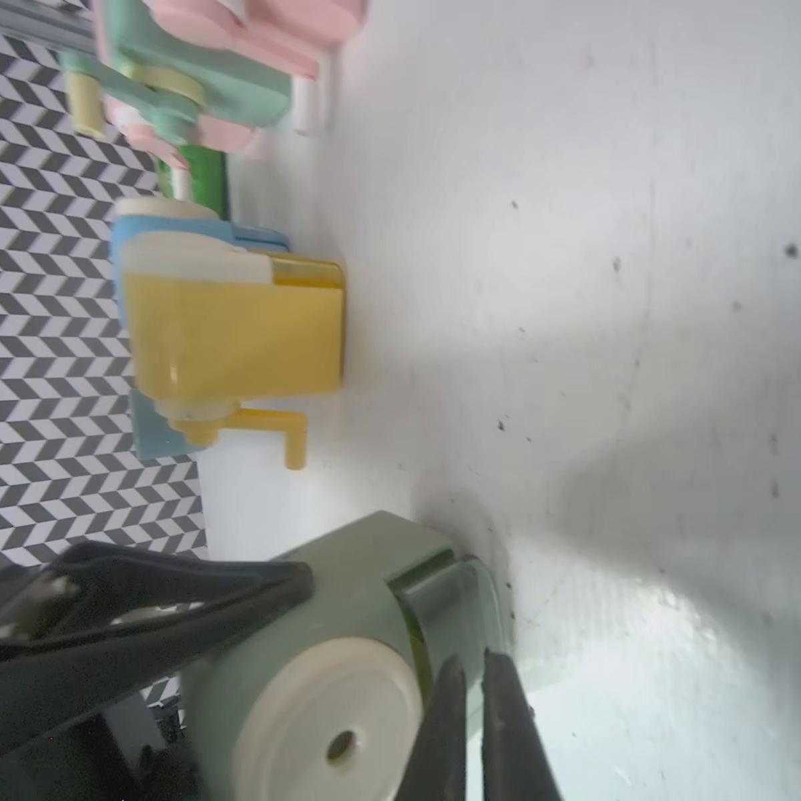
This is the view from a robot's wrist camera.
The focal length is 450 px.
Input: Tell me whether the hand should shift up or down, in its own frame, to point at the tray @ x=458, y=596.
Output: Go down.
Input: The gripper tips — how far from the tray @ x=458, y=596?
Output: Distance is 1.6 inches.
